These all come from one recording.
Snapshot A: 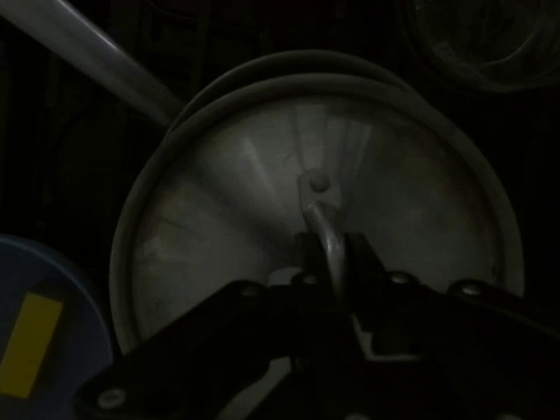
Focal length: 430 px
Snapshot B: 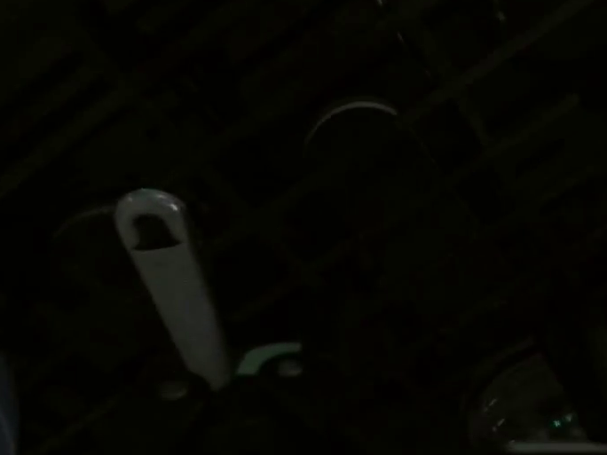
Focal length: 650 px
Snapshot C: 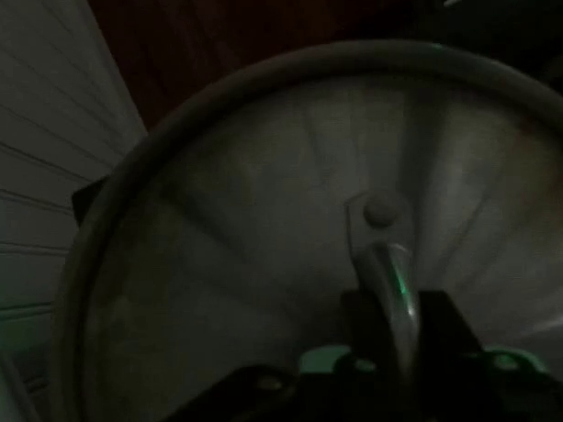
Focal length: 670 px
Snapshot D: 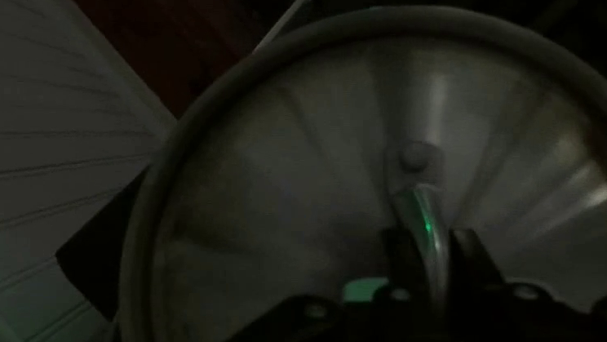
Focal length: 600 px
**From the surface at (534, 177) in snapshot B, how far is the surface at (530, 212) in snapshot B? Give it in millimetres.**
26 mm

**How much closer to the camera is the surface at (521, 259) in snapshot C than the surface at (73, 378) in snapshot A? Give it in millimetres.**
129 mm

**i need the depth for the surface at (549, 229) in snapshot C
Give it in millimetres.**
190 mm

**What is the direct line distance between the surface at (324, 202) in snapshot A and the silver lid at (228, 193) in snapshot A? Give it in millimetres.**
45 mm

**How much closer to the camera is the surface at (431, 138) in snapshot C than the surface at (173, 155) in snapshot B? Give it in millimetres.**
201 mm

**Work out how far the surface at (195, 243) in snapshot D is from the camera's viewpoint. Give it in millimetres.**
196 mm

